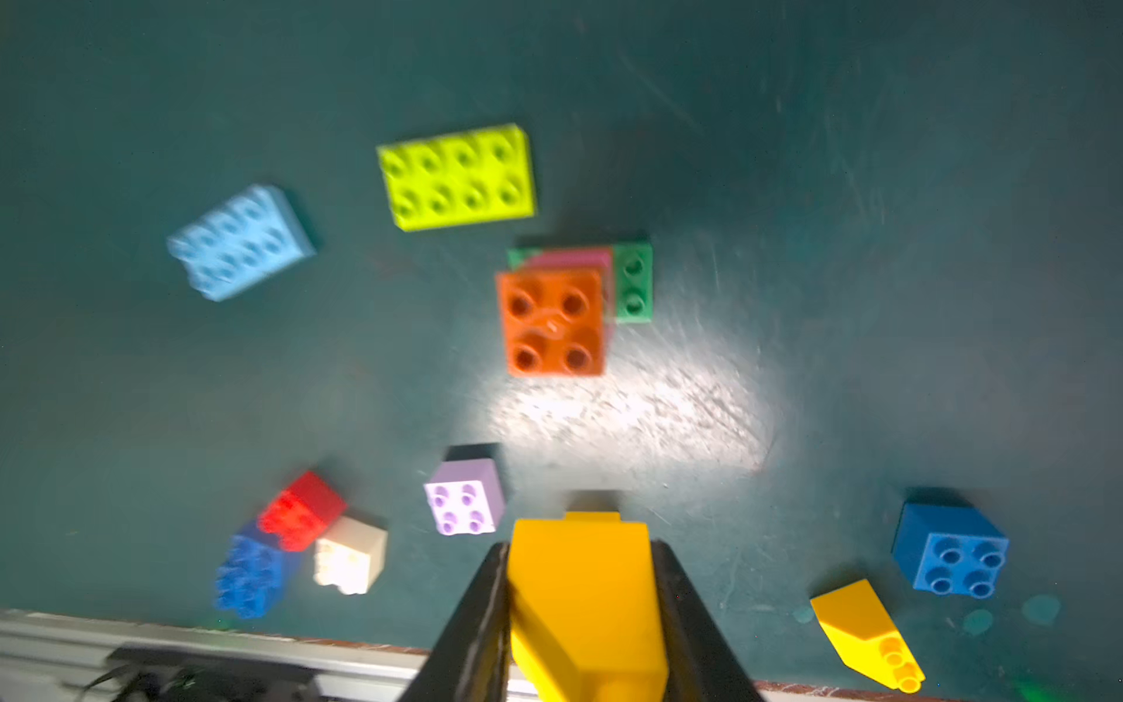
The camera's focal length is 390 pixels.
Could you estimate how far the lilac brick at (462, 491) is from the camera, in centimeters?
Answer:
20.8 cm
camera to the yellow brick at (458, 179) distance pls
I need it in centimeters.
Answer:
16.9 cm
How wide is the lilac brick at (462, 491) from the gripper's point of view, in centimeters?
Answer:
4.0 cm
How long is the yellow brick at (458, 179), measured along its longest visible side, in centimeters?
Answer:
6.6 cm
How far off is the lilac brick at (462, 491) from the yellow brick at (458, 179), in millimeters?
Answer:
144 mm
